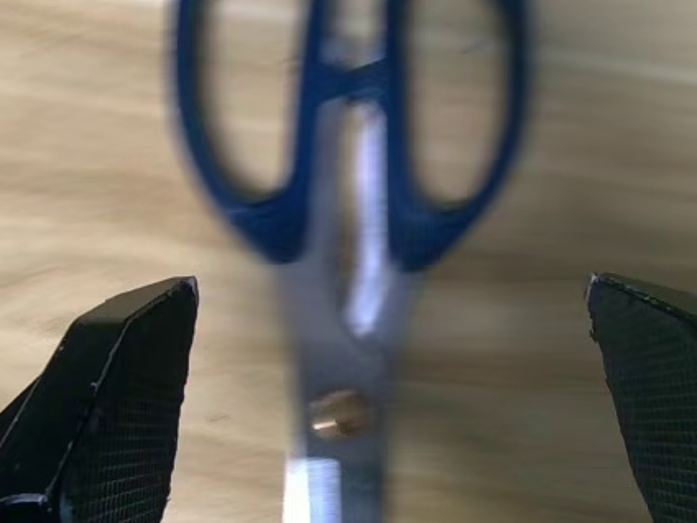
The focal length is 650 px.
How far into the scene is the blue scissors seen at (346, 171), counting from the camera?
15.2 cm
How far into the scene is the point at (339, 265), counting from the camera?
14.8 cm
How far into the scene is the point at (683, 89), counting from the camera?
16.4 cm
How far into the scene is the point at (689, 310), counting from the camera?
8.1 cm
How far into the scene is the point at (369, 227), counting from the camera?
15.0 cm
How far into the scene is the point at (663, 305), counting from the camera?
8.4 cm
